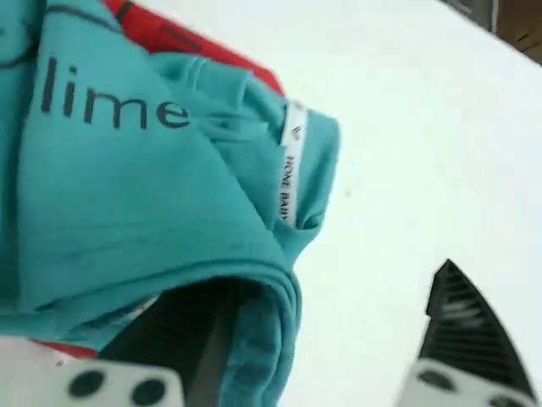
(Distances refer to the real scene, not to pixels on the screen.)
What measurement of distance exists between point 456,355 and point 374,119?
18.5cm

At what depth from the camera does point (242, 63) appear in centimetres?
17.7

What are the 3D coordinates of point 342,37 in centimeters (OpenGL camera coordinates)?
(3.9, 10.3, -23.7)

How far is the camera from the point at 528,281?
29.3 centimetres

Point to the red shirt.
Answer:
(212, 47)

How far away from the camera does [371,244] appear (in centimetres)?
23.6

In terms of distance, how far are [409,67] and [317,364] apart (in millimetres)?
199

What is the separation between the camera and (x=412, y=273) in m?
0.247

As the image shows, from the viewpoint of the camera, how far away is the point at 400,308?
0.241 metres

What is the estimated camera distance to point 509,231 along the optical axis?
288 millimetres

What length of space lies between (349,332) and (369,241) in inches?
2.19

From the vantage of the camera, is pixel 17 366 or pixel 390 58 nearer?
pixel 17 366

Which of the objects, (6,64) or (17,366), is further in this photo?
(17,366)

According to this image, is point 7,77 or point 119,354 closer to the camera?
point 119,354

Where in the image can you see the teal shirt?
[145, 194]

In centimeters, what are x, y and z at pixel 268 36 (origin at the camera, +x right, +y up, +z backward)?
(-0.6, 9.5, -21.7)

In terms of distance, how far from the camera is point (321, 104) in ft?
0.749

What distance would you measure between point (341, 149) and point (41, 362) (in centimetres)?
18.5

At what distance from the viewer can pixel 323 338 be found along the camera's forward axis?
0.218 meters
